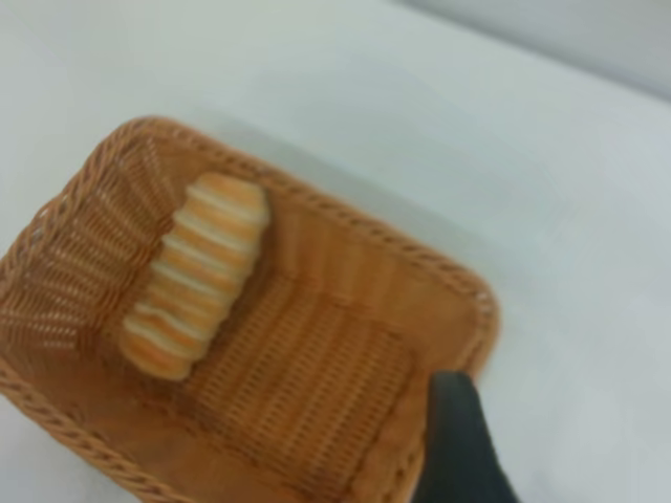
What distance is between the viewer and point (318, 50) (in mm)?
567

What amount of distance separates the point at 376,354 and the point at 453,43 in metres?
0.283

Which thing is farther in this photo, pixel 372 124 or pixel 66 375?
pixel 372 124

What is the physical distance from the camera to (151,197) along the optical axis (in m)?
0.471

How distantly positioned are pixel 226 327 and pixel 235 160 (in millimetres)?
127

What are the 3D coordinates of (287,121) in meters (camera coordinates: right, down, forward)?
(-0.036, -0.116, 0.542)

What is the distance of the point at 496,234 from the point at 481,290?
0.118m

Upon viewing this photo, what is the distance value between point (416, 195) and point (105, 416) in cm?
27.6

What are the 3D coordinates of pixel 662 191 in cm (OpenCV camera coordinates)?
(24.9, -4.9, 48.3)

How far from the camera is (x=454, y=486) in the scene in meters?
0.085

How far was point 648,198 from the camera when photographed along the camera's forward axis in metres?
0.482

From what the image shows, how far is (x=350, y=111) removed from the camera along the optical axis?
1.769ft

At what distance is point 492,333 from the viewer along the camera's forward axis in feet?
1.222

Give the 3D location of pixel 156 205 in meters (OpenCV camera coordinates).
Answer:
(-0.130, -0.038, 0.479)

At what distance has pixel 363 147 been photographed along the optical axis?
525mm

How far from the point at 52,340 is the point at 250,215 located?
0.164 meters

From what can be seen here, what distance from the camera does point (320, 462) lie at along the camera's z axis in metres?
0.433

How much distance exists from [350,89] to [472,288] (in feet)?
0.793

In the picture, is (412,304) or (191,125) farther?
(191,125)

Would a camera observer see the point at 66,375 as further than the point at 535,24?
No

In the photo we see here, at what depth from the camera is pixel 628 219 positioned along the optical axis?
47.7 centimetres
